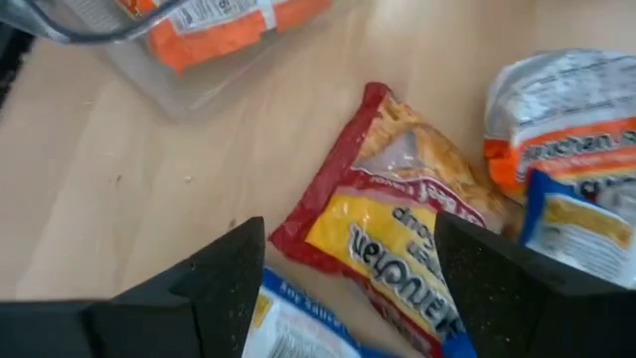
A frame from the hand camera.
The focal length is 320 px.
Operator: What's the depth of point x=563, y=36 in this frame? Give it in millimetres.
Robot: Around 255 mm.
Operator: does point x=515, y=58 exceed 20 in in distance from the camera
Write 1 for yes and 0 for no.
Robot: 0
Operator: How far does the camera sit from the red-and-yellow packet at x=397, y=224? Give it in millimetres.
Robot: Roughly 158 mm from the viewpoint.
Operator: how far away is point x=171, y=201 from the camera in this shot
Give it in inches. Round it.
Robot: It's roughly 7 in from the lens.
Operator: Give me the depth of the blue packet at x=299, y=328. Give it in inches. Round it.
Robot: Roughly 6 in.
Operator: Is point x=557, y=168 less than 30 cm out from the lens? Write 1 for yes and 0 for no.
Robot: 1
